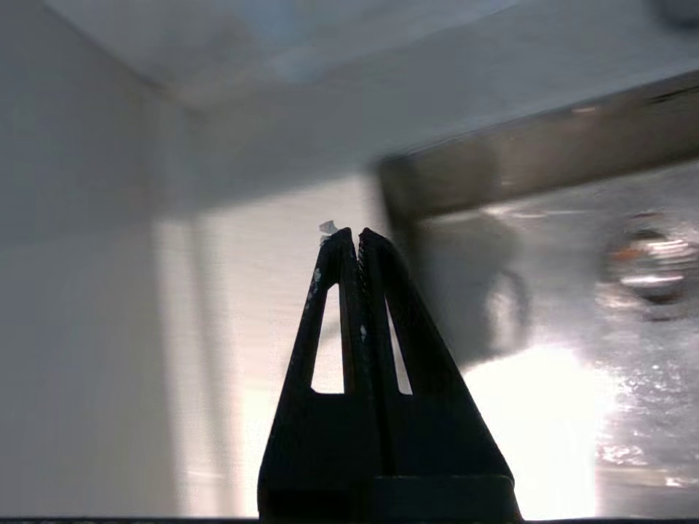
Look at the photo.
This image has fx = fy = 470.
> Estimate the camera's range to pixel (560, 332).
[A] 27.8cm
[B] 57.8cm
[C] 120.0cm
[B] 57.8cm
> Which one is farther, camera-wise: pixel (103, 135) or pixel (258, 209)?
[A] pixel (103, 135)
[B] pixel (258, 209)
[B] pixel (258, 209)
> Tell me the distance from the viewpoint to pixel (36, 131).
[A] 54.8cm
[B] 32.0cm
[B] 32.0cm
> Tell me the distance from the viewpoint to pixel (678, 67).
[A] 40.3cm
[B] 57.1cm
[A] 40.3cm
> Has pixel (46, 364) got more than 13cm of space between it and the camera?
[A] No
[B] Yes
[B] Yes
